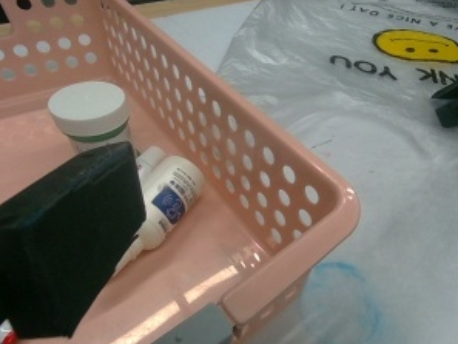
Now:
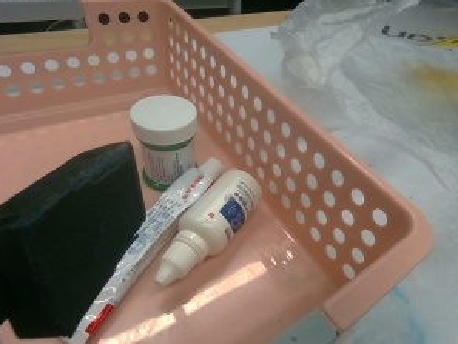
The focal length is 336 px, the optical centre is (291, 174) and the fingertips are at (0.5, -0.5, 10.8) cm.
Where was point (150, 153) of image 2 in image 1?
[78, 145]
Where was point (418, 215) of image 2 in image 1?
[347, 188]
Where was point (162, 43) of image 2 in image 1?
[98, 28]
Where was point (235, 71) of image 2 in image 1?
[164, 51]
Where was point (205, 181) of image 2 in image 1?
[144, 170]
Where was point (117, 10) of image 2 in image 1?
out of view
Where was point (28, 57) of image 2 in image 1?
out of view
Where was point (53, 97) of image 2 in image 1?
out of view
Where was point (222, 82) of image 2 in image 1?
[155, 64]
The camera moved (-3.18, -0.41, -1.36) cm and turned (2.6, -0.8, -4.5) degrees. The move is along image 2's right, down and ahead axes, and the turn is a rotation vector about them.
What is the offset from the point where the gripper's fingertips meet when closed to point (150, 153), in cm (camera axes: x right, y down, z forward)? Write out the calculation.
In image 1: (78, 145)
Lens distortion: small
With the camera's turn undone = (78, 145) rotated by (-2.6, 0.8, 4.5) degrees = (88, 144)
Parallax in x = 88 − 150 = -62 px
Pixels from centre = 88 − 291 = -203 px
Depth = (focal length × move right − pixels from centre × move ahead) ÷ parallax = (336 × (-3.18) − (-203) × (-1.36)) ÷ (-62) = (-1068.48 − 276.08) ÷ (-62) = -1344.56 ÷ (-62) = 21.7 cm
Right of the camera = (x − centre x) × depth ÷ focal length = (150 − 291) × 21.7 ÷ 336 = -9.1 cm
Down from the camera = (y − centre y) × depth ÷ focal length = (153 − 174) × 21.7 ÷ 336 = -1.4 cm
Offset = (right, down, depth) − fingertips = (-9.1, -1.4, 21.7) − (0.5, -0.5, 10.8) = (-9.6, -0.9, 10.9) cm
Would the fingertips close on that exact spot? no
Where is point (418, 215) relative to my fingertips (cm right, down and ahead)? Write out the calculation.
In image 1: (347, 188)
Lens distortion: small
With the camera's turn undone = (347, 188) rotated by (-2.6, 0.8, 4.5) degrees = (350, 208)
Parallax in x = 350 − 418 = -68 px
Pixels from centre = 350 − 291 = 59 px
Depth = (focal length × move right − pixels from centre × move ahead) ÷ parallax = (336 × (-3.18) − 59 × (-1.36)) ÷ (-68) = (-1068.48 − (-80.24)) ÷ (-68) = -988.24 ÷ (-68) = 14.5 cm
Right of the camera = (x − centre x) × depth ÷ focal length = (418 − 291) × 14.5 ÷ 336 = 5.5 cm
Down from the camera = (y − centre y) × depth ÷ focal length = (215 − 174) × 14.5 ÷ 336 = 1.8 cm
Offset = (right, down, depth) − fingertips = (5.5, 1.8, 14.5) − (0.5, -0.5, 10.8) = (5.0, 2.3, 3.7) cm
Would the fingertips close on that exact spot? no
